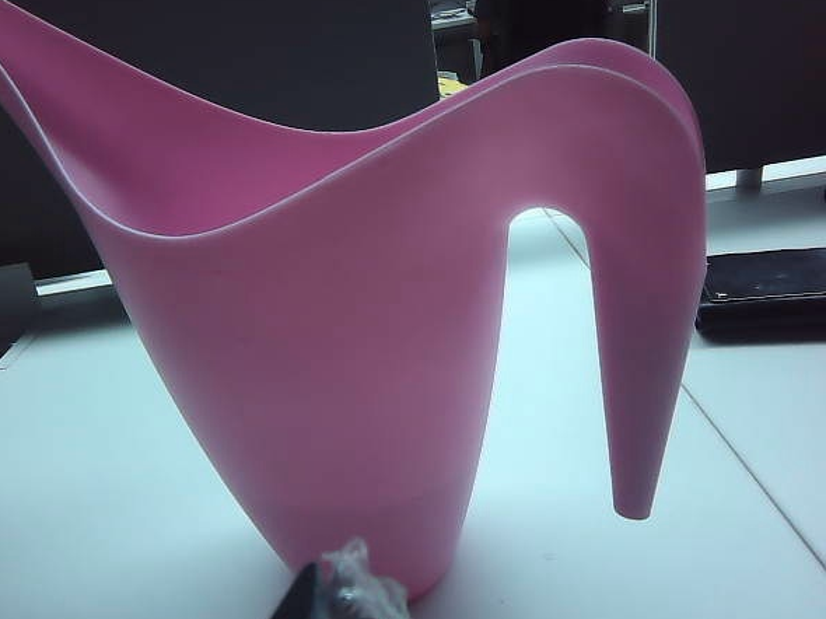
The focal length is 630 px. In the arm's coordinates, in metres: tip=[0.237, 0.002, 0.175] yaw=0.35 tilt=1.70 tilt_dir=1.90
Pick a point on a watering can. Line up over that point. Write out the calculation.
Watering can: pixel (352, 355)
Going straight down, the gripper lands: below the image
Error right in the image ≈ -0.004 m
Error up in the image ≈ 0.094 m
Image right, in the arm's axes = (cos(yaw), sin(yaw)) = (cos(0.35), sin(0.35)) = (0.939, 0.343)
Image up, in the arm's axes = (-sin(yaw), cos(yaw)) = (-0.343, 0.939)
Move = error right × image right + error up × image up = -0.004 × (0.939, 0.343) + 0.094 × (-0.343, 0.939) = (-0.036, 0.087) m
Goal = tip + move = (0.237, 0.002) + (-0.036, 0.087) = (0.201, 0.089) m
Distance to move = √((-0.036)² + 0.087²) = 0.094 m
Already lined up (within 0.02 m)? 0.094 ≥ 0.02, so no
